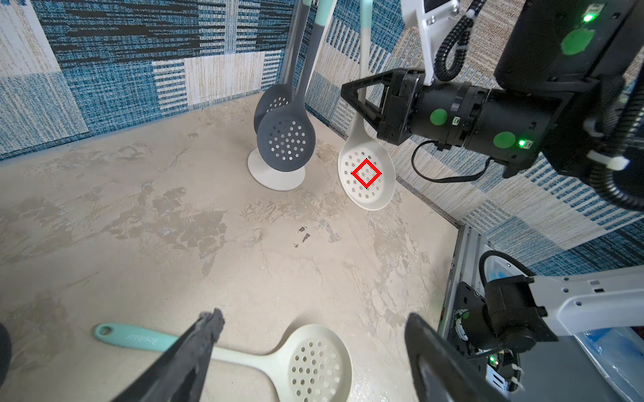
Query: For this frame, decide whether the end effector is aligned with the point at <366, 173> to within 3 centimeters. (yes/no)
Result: No.
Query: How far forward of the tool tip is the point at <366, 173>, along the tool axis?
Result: 23.5 centimeters.
